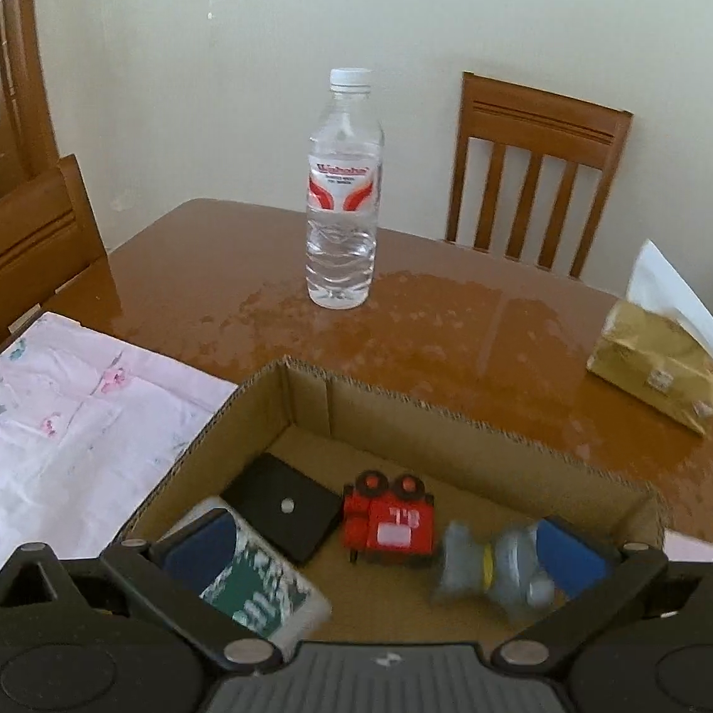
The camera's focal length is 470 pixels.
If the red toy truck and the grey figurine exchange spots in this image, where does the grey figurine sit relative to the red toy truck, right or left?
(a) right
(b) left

(b) left

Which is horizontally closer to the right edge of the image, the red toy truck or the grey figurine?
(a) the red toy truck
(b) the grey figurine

(b) the grey figurine

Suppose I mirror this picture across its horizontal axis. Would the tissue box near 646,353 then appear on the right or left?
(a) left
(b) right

(b) right

